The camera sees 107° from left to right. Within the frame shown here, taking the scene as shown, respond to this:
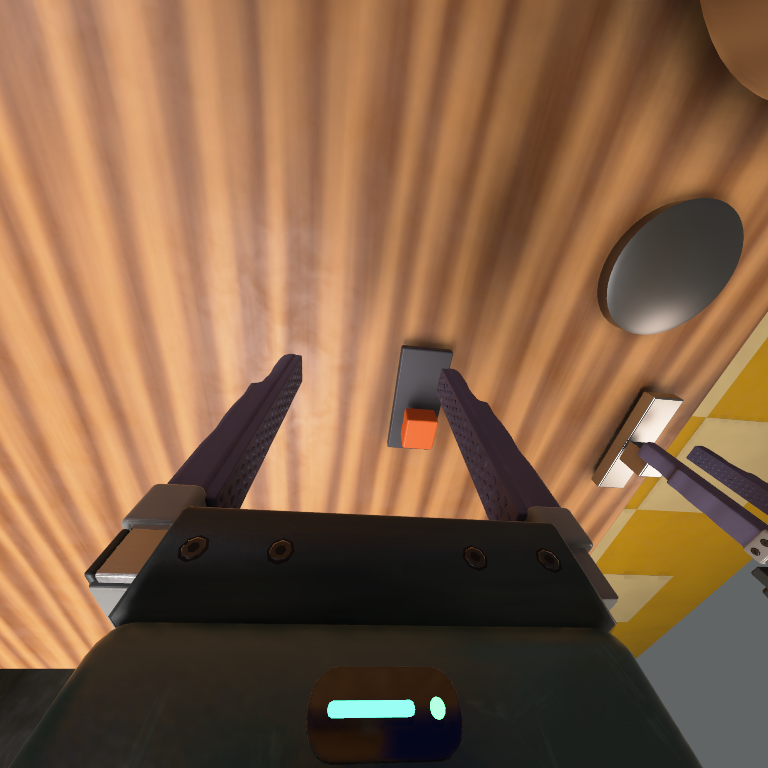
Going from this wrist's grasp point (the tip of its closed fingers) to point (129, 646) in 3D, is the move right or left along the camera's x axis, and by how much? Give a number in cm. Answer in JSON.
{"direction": "left", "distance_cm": 2.7}

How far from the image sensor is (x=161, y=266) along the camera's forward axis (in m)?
0.24

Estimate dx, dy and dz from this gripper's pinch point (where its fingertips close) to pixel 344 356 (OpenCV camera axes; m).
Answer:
(-0.032, -0.022, 0.114)

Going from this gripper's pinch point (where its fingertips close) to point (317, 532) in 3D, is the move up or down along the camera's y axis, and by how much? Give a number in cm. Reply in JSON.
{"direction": "down", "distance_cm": 3.5}

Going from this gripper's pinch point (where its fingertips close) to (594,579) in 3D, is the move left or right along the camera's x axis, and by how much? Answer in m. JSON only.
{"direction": "right", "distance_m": 0.055}

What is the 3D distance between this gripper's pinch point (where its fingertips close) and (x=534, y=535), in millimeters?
121

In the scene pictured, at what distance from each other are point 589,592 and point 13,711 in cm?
342.2

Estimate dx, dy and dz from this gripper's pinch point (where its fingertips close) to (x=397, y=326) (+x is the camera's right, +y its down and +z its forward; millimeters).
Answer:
(20, -49, 102)

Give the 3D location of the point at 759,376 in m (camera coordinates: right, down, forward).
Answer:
(1.820, -0.036, 1.366)

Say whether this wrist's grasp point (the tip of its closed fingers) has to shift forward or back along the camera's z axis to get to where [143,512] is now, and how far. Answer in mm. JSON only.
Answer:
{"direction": "back", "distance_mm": 105}

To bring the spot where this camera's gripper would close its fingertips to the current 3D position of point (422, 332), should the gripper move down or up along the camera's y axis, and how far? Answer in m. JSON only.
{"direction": "up", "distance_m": 0.044}

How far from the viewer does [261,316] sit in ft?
0.86

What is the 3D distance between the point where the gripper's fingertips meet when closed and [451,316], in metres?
0.14

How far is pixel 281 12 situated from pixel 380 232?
135mm

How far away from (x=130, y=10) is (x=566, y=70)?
0.923ft

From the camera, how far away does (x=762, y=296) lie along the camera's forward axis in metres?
0.27

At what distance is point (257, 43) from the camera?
0.18 meters

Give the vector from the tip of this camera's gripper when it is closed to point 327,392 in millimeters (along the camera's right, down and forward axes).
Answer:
(-53, 15, 132)

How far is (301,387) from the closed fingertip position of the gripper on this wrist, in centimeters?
15.1

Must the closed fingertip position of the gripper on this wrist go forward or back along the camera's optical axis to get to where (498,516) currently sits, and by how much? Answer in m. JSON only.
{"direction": "back", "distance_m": 0.078}
